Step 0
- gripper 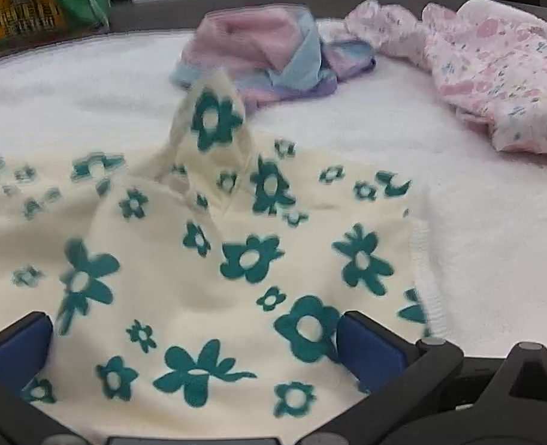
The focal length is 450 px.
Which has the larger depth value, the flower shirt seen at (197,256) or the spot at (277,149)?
the spot at (277,149)
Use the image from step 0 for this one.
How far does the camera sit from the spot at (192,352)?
approx. 5.9 in
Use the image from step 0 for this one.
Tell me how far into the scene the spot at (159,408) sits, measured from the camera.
approx. 4.8 in
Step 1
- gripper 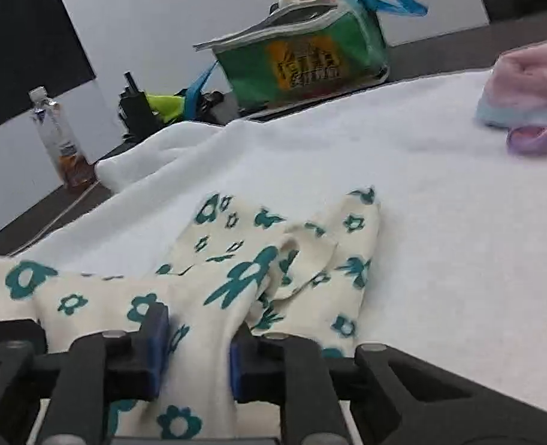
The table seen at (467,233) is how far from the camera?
approx. 10.7 in
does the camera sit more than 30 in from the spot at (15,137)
yes
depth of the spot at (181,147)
approx. 23.3 in
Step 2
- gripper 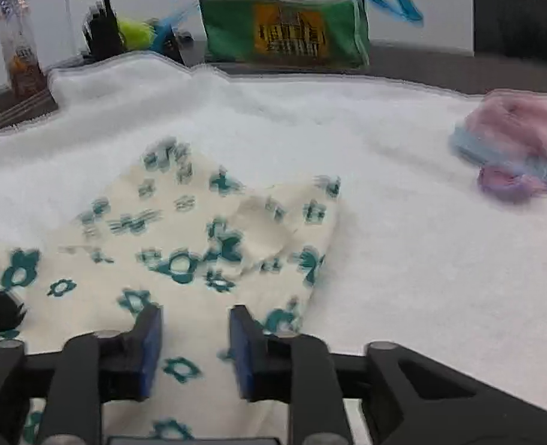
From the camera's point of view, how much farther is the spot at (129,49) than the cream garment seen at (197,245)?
approx. 25.0 in
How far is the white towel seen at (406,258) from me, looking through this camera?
approx. 10.7 in
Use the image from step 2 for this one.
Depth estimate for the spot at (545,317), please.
approx. 8.7 in
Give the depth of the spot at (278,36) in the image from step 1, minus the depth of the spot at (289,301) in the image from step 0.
20.3 in
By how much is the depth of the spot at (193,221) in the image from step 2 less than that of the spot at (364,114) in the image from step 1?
11.3 in
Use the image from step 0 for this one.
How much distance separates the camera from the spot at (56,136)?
approx. 12.6 in
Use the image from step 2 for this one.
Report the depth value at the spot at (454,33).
approx. 90.3 in
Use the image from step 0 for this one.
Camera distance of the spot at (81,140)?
approx. 12.3 in
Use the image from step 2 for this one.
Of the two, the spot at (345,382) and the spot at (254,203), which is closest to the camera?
the spot at (345,382)
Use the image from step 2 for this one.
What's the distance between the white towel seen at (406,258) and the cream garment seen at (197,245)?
approx. 5.1 in
